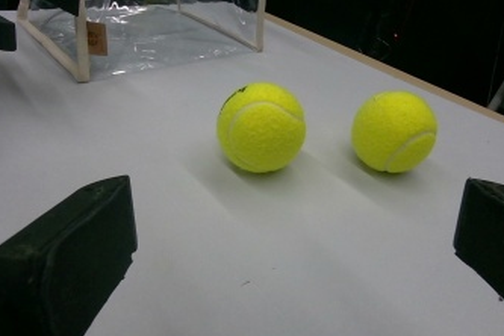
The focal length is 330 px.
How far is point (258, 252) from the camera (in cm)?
20.2
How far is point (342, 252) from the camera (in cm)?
21.1
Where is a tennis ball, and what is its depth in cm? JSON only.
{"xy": [261, 118], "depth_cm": 21.6}
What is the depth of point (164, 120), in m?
0.30
